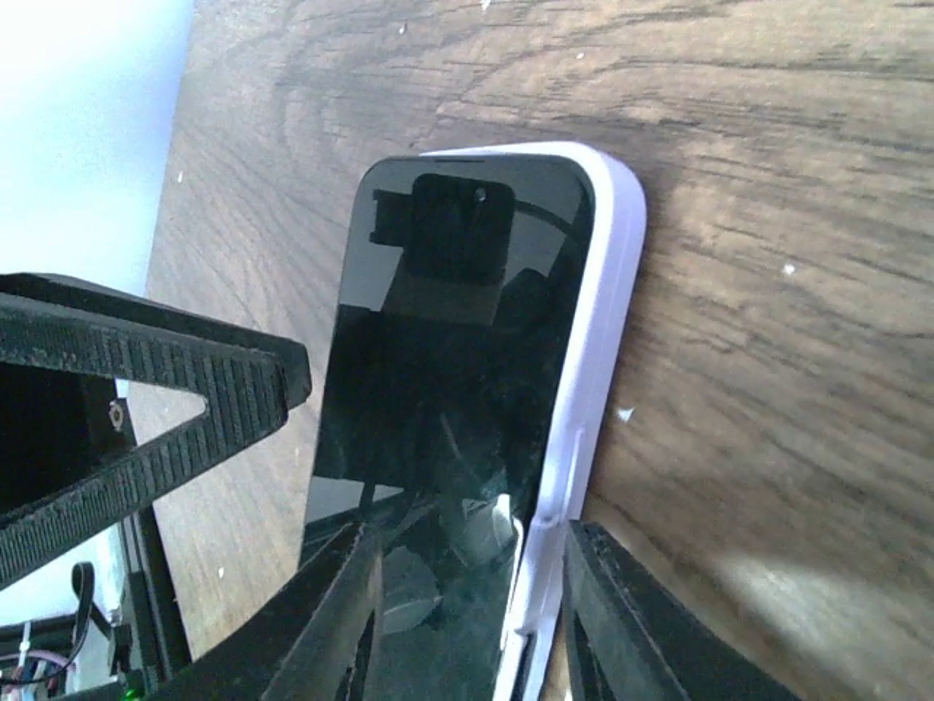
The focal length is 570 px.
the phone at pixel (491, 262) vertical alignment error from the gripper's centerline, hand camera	Up by 41mm
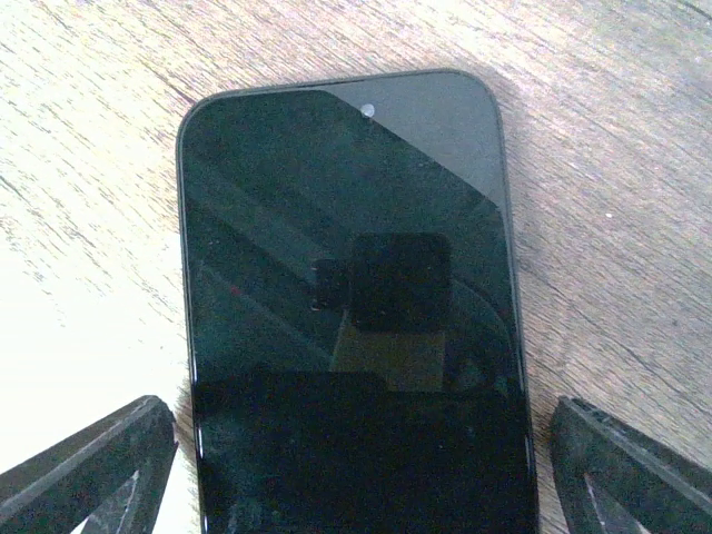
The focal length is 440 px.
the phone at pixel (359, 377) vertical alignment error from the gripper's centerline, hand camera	Up by 12mm
